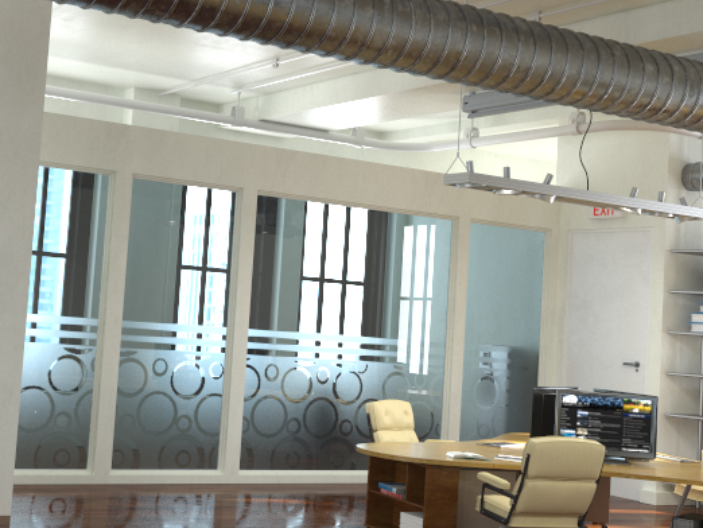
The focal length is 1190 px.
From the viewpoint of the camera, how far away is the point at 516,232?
14752mm

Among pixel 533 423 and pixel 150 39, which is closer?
pixel 533 423

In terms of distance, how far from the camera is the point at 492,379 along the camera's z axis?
47.6ft

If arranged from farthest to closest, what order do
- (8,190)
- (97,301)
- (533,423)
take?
(97,301) > (533,423) > (8,190)

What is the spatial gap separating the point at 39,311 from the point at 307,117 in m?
4.67

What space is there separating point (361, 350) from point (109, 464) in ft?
10.7

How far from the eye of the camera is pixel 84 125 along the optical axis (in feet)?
36.9

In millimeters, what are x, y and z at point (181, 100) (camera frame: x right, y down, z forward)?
(-2185, -2105, 15169)

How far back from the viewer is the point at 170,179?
1186 centimetres

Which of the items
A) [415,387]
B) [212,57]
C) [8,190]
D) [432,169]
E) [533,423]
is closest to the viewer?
[8,190]

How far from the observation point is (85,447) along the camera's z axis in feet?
37.2

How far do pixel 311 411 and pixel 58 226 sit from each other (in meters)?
3.52

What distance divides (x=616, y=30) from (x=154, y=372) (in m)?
5.33

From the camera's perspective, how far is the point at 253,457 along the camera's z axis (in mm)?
12501

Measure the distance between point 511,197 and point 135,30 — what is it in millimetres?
5236

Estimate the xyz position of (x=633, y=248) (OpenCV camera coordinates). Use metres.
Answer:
(3.15, -0.19, 14.21)

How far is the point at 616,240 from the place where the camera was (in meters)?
14.4

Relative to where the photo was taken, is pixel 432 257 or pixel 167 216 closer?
pixel 167 216

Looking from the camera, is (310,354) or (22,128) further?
(310,354)

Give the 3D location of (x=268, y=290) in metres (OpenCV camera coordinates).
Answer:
(-0.88, 0.28, 12.62)

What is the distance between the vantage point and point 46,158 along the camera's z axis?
36.1 feet

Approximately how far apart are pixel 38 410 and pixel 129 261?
5.59 feet

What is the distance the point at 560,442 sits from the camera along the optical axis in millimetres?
8635
